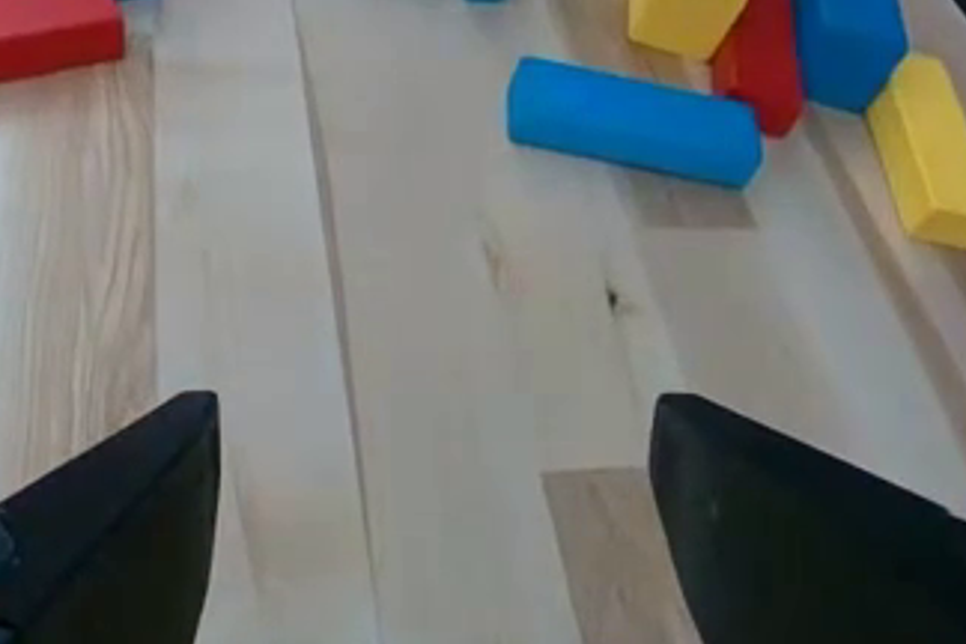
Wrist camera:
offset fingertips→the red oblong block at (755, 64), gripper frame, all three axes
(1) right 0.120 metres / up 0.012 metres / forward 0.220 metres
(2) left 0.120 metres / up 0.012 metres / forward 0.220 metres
(1) right 0.120 metres / up 0.012 metres / forward 0.220 metres
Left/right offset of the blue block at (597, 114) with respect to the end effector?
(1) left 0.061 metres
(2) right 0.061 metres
(2) right 0.061 metres
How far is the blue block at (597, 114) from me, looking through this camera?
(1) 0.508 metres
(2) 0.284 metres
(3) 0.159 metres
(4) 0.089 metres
(2) 0.284 metres
